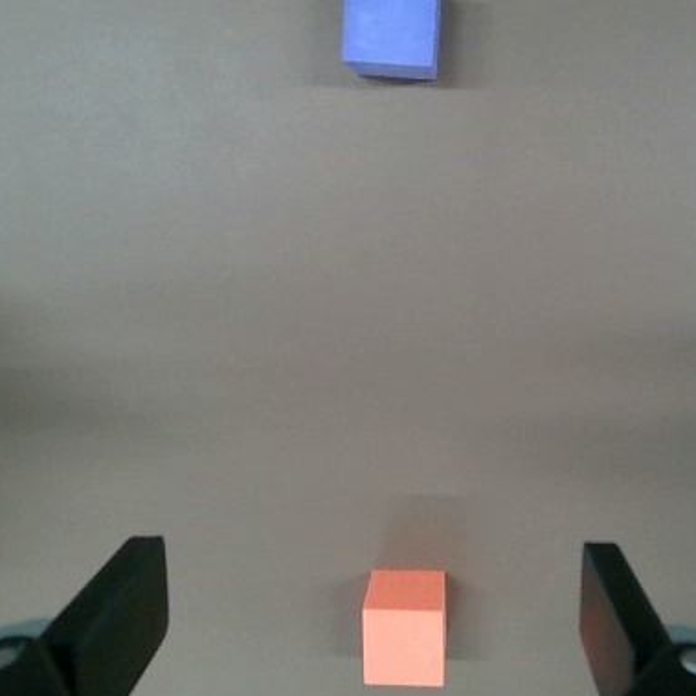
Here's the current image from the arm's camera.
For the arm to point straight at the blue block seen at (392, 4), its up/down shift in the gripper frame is 0.213 metres up.
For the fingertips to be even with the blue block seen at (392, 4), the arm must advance 0.321 metres.
